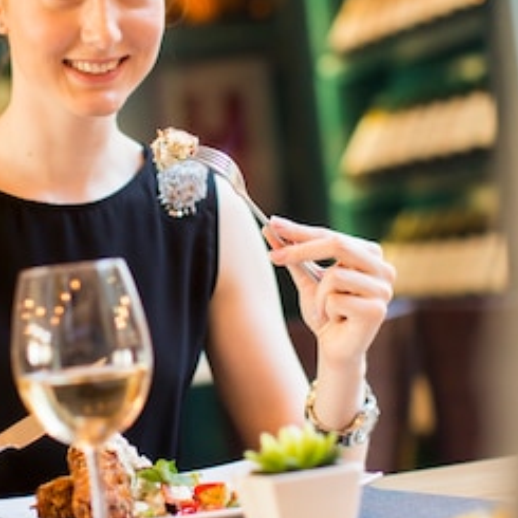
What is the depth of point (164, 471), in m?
1.43
